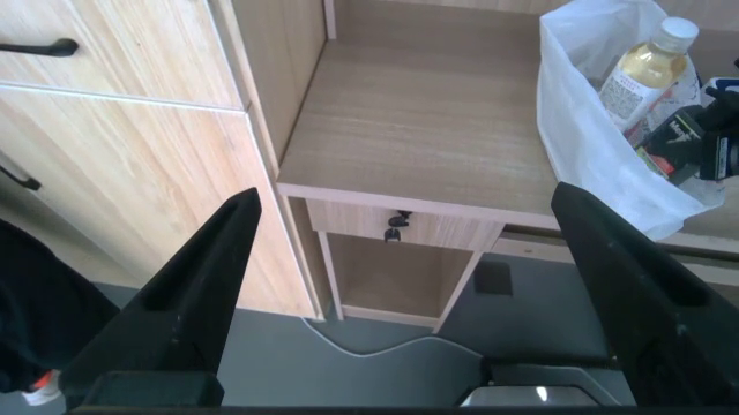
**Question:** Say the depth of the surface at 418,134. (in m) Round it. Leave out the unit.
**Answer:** 0.55

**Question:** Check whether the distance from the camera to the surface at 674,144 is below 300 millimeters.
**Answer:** no

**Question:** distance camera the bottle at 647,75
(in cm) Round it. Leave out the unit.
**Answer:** 43

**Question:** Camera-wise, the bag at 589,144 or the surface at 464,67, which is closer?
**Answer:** bag at 589,144

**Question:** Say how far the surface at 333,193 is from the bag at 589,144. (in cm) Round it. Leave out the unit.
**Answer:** 30

